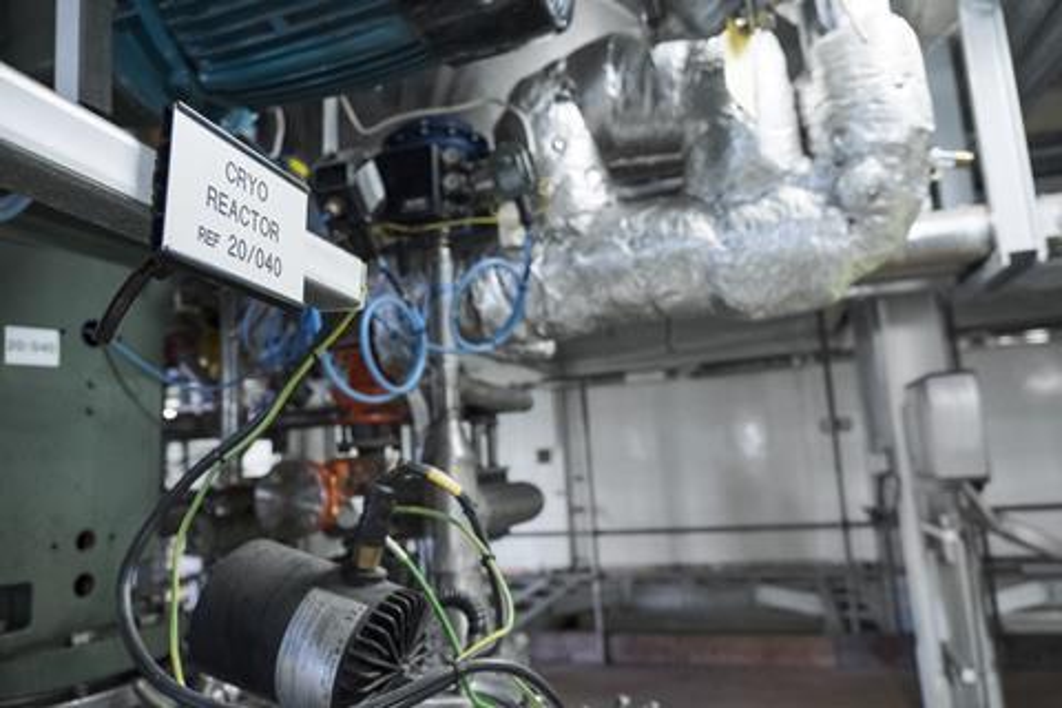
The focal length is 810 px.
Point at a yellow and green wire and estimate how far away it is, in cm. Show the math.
Pixel: (222, 463)
Opposite edges: (173, 675), (350, 313)
Apparent size = sqrt((350 - 173)^2 + (675 - 313)^2) = 403 px
Physical size: about 46.6 cm
Depth = focal length * physical size / apparent size = 810 * 46.6 / 403 = 93.7 cm
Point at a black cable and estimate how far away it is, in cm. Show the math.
Pixel: (476, 532)
Opposite edges: (421, 463), (498, 647)
Apparent size = sqrt((498 - 421)^2 + (647 - 463)^2) = 199 px
Physical size: about 22.5 cm
Depth = focal length * physical size / apparent size = 810 * 22.5 / 199 = 91.6 cm
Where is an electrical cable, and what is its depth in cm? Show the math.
Pixel: (428, 113)
Opposite edges: (348, 118), (523, 111)
Apparent size = sqrt((523 - 348)^2 + (118 - 111)^2) = 175 px
Physical size: about 37.1 cm
Depth = focal length * physical size / apparent size = 810 * 37.1 / 175 = 171.7 cm
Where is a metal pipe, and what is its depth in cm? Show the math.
Pixel: (700, 529)
Opposite edges: (509, 534), (872, 525)
Apparent size = sqrt((872 - 509)^2 + (534 - 525)^2) = 363 px
Physical size: about 165.1 cm
Depth = focal length * physical size / apparent size = 810 * 165.1 / 363 = 368.4 cm
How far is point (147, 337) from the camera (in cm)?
143.9
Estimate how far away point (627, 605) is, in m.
3.455
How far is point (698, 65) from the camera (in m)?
1.483
